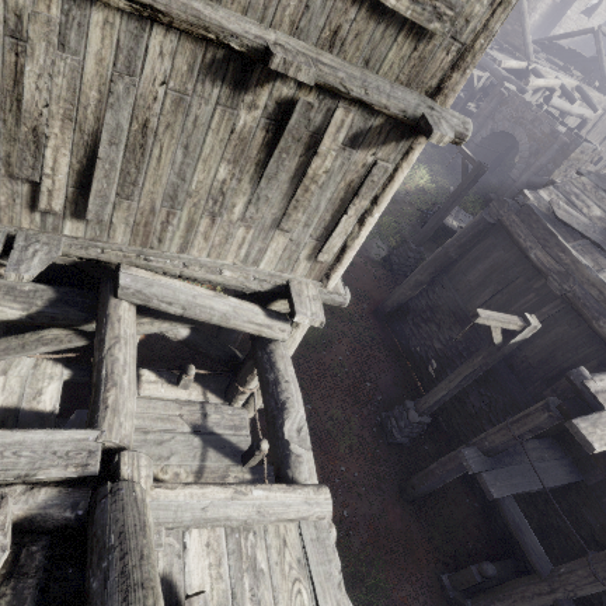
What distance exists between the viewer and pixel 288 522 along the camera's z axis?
4.67m

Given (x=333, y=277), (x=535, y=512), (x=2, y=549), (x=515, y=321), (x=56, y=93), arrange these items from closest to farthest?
(x=2, y=549) < (x=56, y=93) < (x=333, y=277) < (x=515, y=321) < (x=535, y=512)

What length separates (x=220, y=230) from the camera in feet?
17.6

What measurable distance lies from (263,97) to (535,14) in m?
69.1

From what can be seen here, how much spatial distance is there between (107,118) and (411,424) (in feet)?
31.9

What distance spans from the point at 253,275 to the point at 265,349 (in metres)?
1.12

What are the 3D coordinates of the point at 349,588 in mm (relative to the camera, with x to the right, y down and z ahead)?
(817, 5260, 8999)

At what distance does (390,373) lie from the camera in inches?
531

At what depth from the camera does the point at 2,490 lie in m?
3.24

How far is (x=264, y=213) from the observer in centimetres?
534

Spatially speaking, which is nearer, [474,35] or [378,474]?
[474,35]

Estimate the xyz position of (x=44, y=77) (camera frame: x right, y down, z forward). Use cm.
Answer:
(-225, -195, 356)

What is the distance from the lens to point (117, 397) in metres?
4.12

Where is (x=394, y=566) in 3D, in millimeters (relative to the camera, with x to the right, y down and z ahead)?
(1811, 5306, 9896)

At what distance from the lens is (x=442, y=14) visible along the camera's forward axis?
13.1 feet

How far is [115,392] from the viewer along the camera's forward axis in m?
4.16

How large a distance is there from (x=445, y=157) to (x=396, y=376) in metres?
17.7

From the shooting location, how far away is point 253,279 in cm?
604

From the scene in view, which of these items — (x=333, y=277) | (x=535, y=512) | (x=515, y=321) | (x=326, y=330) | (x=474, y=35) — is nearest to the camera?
(x=474, y=35)

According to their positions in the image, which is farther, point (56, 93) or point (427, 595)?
point (427, 595)

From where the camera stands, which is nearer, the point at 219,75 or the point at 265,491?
the point at 219,75

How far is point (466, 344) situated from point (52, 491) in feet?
35.9

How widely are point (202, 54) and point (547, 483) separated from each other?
987 cm
